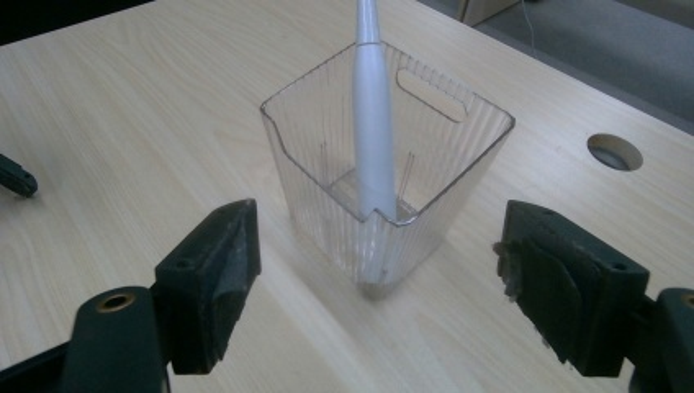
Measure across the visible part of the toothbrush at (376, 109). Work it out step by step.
Actual size ≈ 2.2 cm
Edges: (354, 111), (390, 109)
Size in pixels = sqrt((390 - 354)^2 + (111 - 109)^2) = 36 px
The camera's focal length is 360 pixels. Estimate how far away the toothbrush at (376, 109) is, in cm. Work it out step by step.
Depth = focal length * actual size / size in pixels = 360 * 2.2 / 36 = 22.0 cm
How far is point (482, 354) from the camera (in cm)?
22.4
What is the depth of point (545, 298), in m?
0.08
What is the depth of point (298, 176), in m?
0.21
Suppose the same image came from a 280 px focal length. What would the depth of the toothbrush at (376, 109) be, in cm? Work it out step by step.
Depth = focal length * actual size / size in pixels = 280 * 2.2 / 36 = 17.1 cm
